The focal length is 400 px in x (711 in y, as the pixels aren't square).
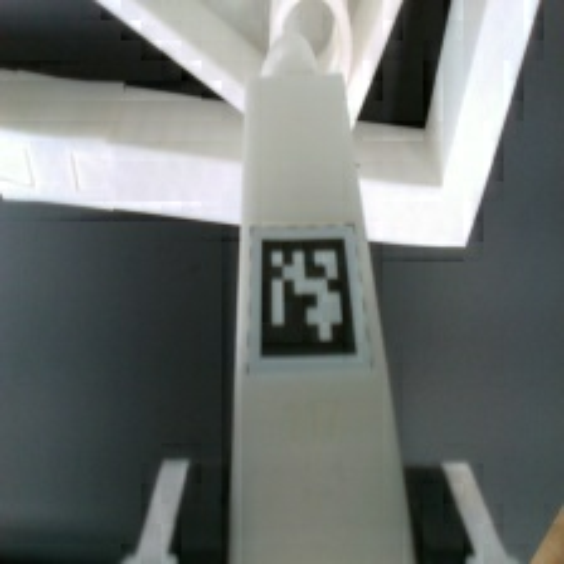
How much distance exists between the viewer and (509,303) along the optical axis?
10.02 inches

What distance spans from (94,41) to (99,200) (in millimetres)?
43

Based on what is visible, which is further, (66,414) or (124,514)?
(124,514)

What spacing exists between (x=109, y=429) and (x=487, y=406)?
28.0cm

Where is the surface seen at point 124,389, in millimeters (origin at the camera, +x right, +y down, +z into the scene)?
(-114, 44, 282)

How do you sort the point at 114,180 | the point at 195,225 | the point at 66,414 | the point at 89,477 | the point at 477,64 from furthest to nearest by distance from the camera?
the point at 89,477, the point at 66,414, the point at 195,225, the point at 114,180, the point at 477,64

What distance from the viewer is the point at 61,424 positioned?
29.5 cm

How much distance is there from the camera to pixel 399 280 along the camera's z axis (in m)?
0.25

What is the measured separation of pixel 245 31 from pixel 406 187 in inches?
3.31

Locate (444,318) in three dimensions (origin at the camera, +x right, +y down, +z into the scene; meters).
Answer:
(0.103, 0.015, 0.259)

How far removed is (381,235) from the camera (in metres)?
0.19

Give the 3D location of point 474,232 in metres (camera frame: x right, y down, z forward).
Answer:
(0.110, -0.015, 0.233)

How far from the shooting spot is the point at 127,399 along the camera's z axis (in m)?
0.29

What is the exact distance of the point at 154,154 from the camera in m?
0.18

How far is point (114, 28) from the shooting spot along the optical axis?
0.611 ft

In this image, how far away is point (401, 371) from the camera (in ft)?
0.91

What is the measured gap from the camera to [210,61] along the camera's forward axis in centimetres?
16.2

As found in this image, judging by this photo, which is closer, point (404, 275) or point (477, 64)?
point (477, 64)

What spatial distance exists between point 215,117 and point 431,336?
164 millimetres

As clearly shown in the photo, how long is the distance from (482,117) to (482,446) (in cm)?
19.4

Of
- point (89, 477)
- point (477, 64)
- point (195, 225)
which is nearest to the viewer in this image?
point (477, 64)

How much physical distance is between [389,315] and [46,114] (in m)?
0.20

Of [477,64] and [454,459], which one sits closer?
[477,64]
